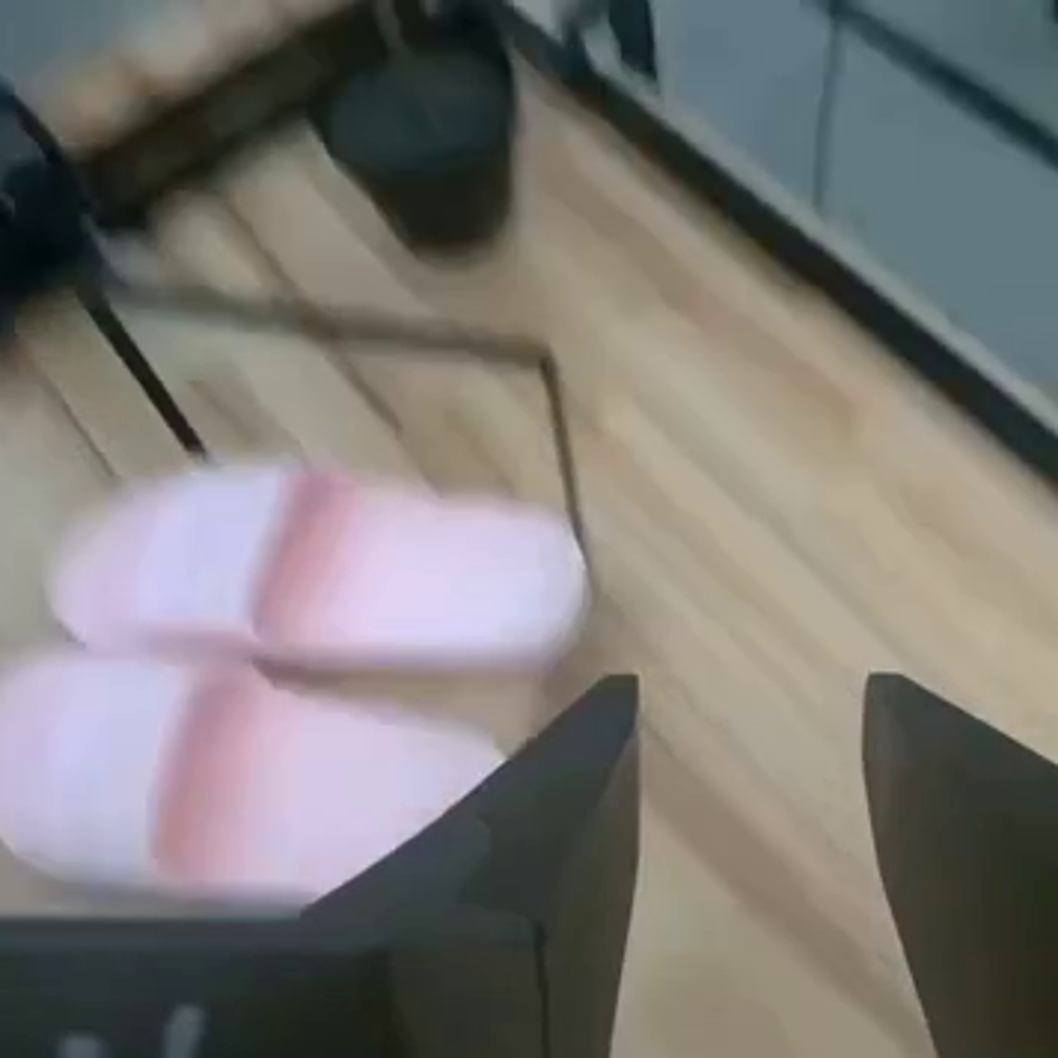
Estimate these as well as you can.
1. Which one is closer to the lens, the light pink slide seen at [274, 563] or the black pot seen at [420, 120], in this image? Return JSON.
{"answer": "light pink slide"}
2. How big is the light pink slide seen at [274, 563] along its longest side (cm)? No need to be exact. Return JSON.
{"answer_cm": 25}
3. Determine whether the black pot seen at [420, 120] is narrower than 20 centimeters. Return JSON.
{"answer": true}
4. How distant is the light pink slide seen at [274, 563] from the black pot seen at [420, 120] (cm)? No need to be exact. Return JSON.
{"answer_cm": 27}
